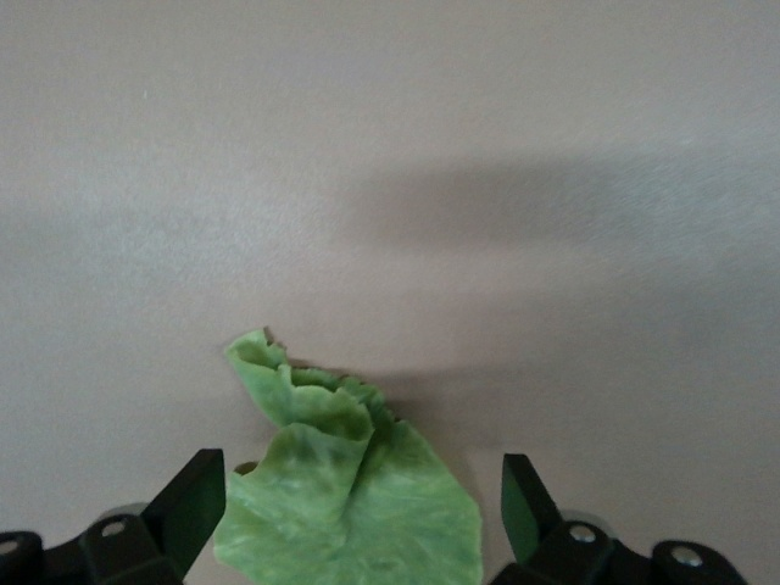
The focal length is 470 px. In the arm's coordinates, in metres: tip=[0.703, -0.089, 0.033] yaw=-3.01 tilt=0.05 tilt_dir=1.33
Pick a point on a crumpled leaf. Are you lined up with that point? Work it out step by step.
Crumpled leaf: at (347, 500)
Spot straight below the gripper: (368, 450)
Error right in the picture ≈ -0.010 m
Error up in the picture ≈ -0.027 m
Picture right, in the arm's axes = (cos(yaw), sin(yaw)) = (cos(-3.01), sin(-3.01)) = (-0.991, -0.131)
Picture up, in the arm's axes = (-sin(yaw), cos(yaw)) = (0.131, -0.991)
Move = error right × picture right + error up × picture up = -0.010 × (-0.991, -0.131) + (-0.027) × (0.131, -0.991) = (0.006, 0.028) m
New position = tip + move = (0.703, -0.089) + (0.006, 0.028) = (0.709, -0.061) m
Length of the move = √(0.006² + 0.028²) = 0.029 m
Lined up (within 0.02 m)? 0.029 ≥ 0.02, so no
